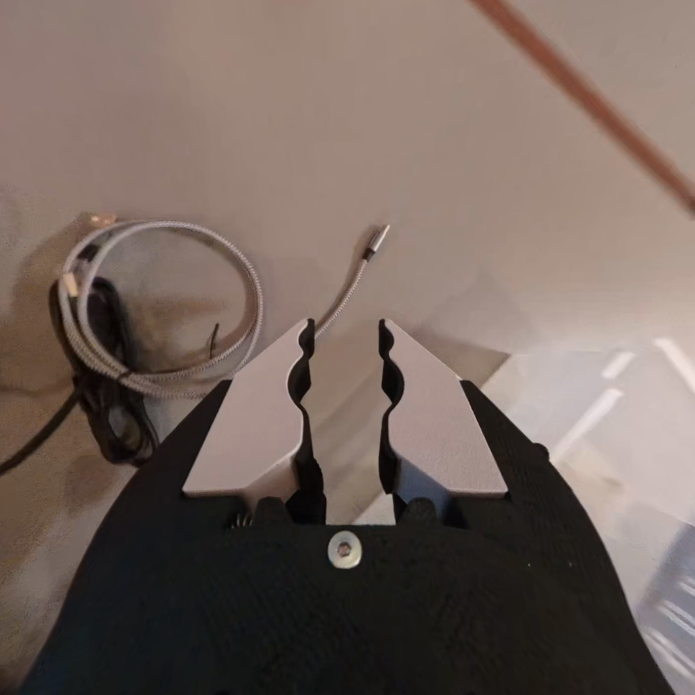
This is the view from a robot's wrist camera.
**Question:** So is the beige table near (338, 113) further from the camera than 20 in, would you say? Return JSON.
**Answer:** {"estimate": false}

**Question:** Say the depth of the spot at (19, 1). [inches] Return JSON.
**Answer:** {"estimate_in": 7.0}

**Question:** Depth to the spot at (92, 336), please. [inches] Return JSON.
**Answer:** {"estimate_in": 6.4}

**Question:** What distance separates the spot at (502, 396) from the camera? [inches] Return JSON.
**Answer:** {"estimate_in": 9.4}

**Question:** Tell me the distance from the camera to the spot at (167, 166). [inches] Return JSON.
**Answer:** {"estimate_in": 7.7}

**Question:** I want to know how far the spot at (333, 505) is from the camera. [inches] Return JSON.
**Answer:** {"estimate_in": 8.9}

**Question:** How far back from the lens is the spot at (3, 644)? [inches] Return JSON.
**Answer:** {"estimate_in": 7.6}

